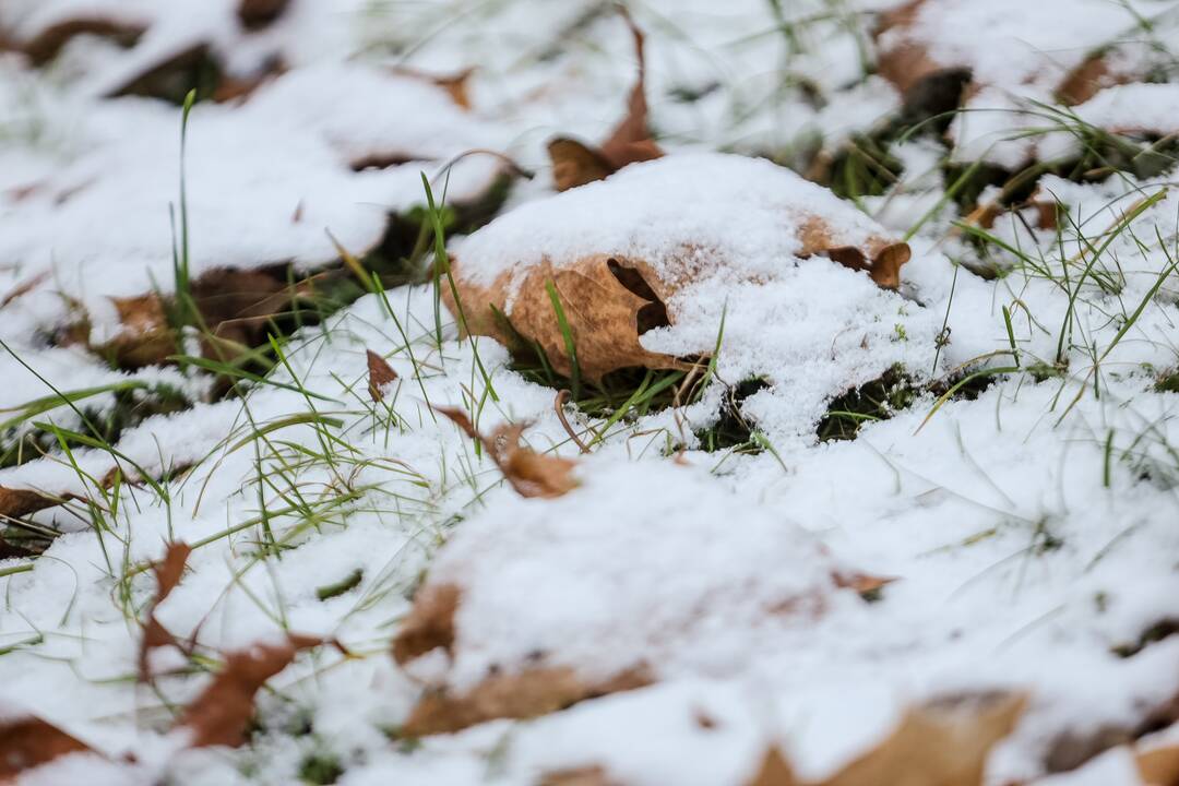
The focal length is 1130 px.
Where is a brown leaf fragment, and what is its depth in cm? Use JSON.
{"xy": [512, 698], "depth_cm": 21.6}
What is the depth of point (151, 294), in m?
0.351
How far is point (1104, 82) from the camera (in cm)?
36.2
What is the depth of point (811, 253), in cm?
30.5
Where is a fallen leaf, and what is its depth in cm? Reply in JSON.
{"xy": [627, 297], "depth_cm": 28.8}
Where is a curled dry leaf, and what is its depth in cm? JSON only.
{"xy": [647, 258], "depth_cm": 29.5}
